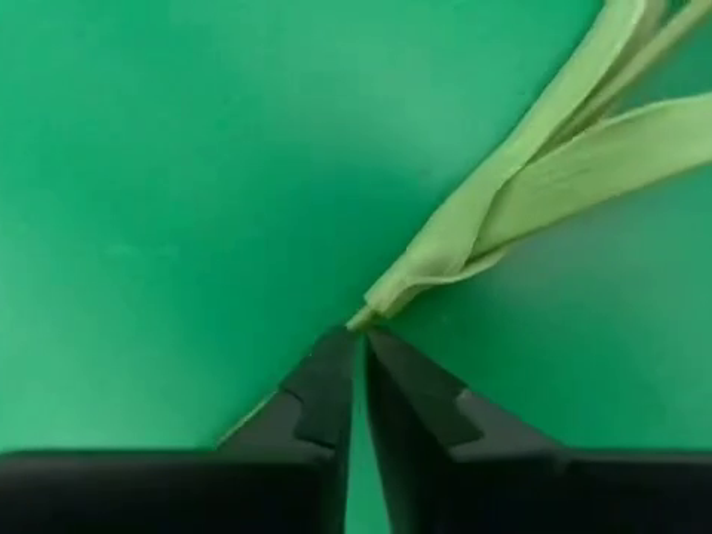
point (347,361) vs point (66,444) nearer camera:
Point (347,361)
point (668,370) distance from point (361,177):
8.0 centimetres
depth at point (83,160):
11.3 centimetres
